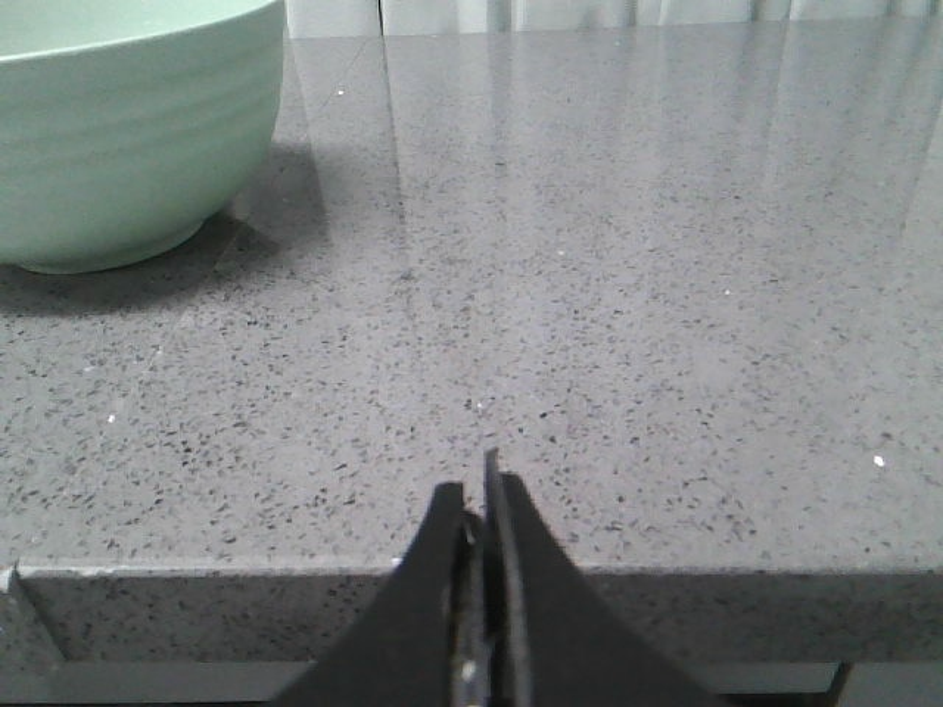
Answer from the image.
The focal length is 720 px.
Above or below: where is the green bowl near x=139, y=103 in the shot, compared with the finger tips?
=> above
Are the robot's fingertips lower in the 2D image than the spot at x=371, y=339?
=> yes
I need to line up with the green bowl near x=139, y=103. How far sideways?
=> 114 mm left
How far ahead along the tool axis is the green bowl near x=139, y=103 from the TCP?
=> 158 mm
